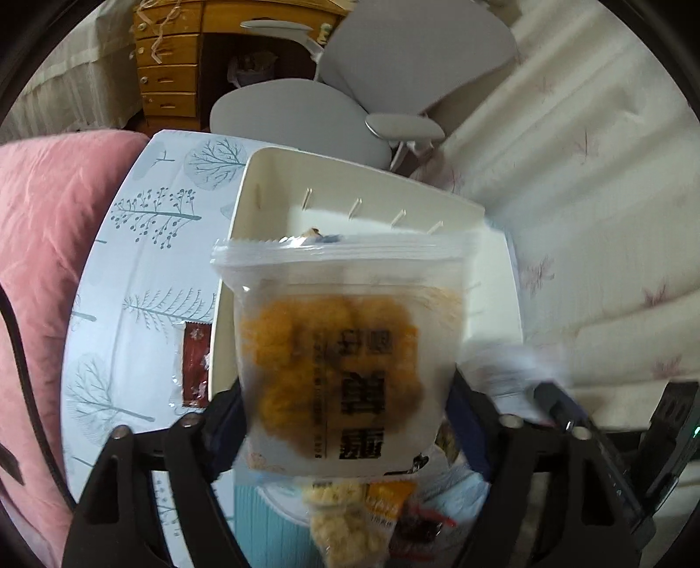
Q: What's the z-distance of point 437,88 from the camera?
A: around 0.469 metres
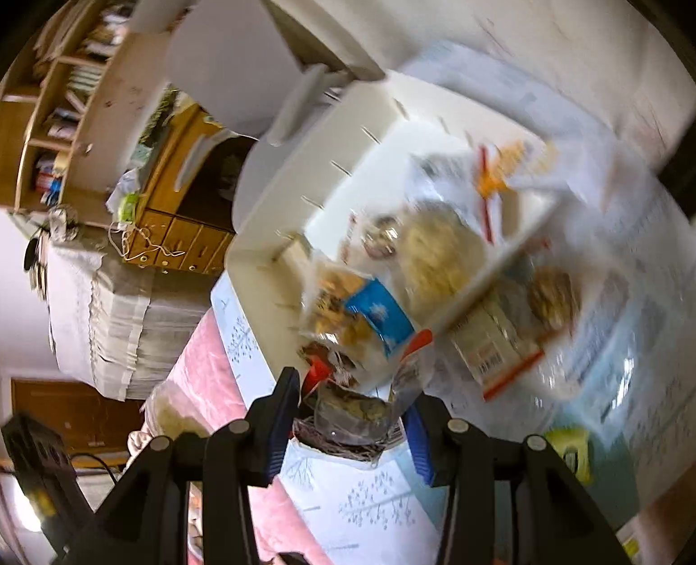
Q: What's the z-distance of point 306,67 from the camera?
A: around 0.507 metres
